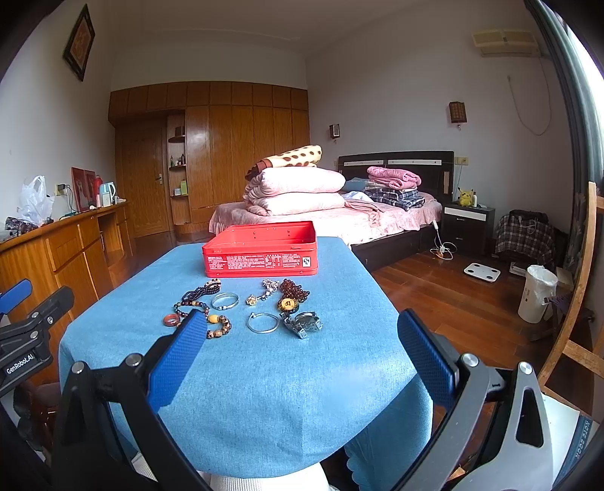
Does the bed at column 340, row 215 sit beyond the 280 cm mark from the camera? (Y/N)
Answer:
N.
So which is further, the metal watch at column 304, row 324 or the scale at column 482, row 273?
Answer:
The scale.
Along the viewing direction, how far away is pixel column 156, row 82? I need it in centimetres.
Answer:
243.5 cm.
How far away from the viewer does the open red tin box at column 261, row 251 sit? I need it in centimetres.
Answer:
45.9 cm.
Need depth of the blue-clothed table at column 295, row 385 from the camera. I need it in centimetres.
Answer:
21.3 cm.
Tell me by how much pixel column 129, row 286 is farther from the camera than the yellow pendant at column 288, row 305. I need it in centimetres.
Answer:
7.8 cm.
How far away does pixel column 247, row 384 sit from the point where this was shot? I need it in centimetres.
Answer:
21.4 cm.
